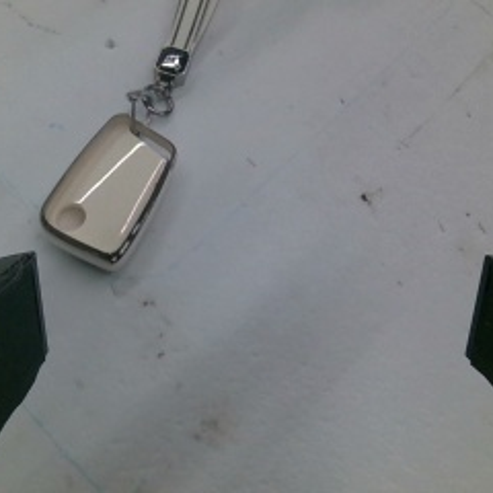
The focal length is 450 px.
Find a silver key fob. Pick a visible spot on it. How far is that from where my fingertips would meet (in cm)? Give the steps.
Where the fingertips would meet: at (249, 276), depth: about 11.4 cm
Silver key fob: at (101, 202), depth: about 19.2 cm
Forward = object depth - fingertip depth = 19.2 - 11.4 = 7.8 cm
Right of the fingertips: about -5.7 cm
Down from the fingertips: about -2.7 cm
Total distance = sqrt(forward^2 + right^2 + down^2) = sqrt(7.8^2 + (-5.7)^2 + (-2.7)^2) = 10.0 cm
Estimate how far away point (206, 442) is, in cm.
17.1
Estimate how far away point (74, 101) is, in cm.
22.4
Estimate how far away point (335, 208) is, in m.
0.213
